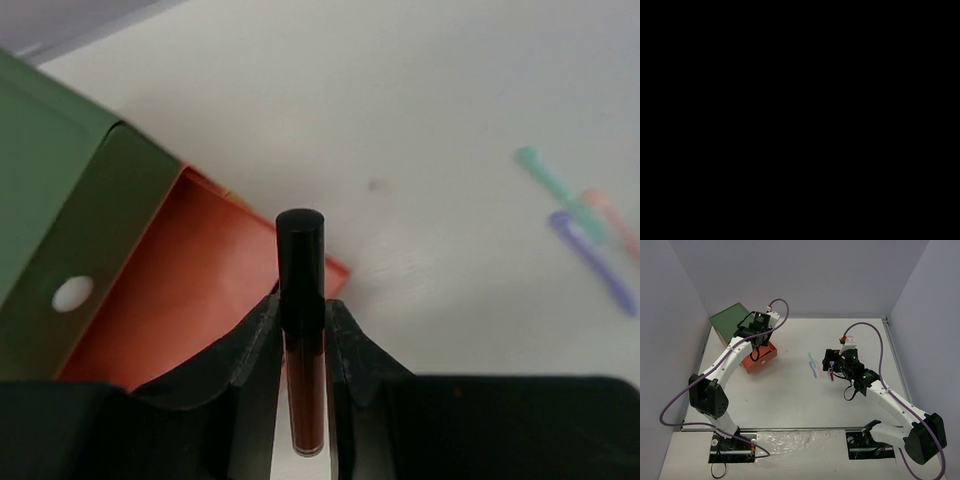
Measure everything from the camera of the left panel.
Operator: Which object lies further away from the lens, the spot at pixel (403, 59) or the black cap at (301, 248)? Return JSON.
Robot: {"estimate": "spot at pixel (403, 59)"}
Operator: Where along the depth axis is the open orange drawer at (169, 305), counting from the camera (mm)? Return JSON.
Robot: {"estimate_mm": 337}
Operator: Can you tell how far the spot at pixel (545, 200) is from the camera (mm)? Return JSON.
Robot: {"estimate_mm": 382}
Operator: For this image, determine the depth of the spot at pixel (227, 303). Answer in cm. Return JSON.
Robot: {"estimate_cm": 33.2}
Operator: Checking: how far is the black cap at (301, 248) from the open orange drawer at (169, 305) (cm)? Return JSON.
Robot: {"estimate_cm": 25.0}
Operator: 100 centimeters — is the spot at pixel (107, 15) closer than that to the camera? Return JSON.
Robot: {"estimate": true}
